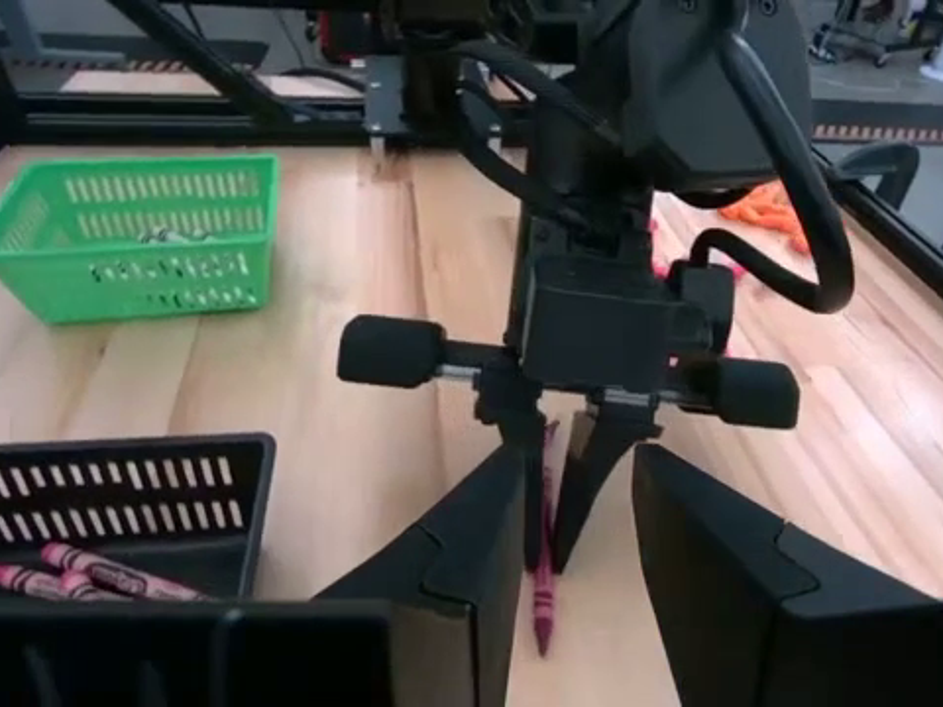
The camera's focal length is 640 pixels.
Which direction, right or left, would a robot push the black basket near column 156, row 501 to get it to the pink crayon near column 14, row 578? Answer: Left
Would going 5.4 cm forward leave the gripper's fingertips short of the pink crayon? Answer: Yes
